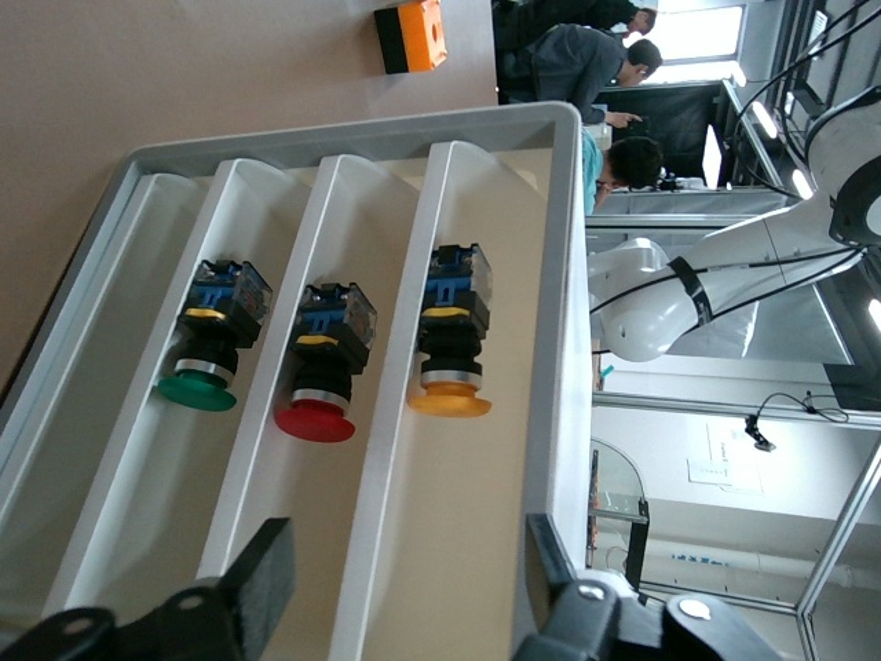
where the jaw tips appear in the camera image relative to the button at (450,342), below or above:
below
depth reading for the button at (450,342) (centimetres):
25.1
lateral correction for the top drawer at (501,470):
right
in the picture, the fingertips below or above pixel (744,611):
above
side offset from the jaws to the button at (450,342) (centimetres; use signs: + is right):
+1.3
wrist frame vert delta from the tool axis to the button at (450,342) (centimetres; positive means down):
-5.2
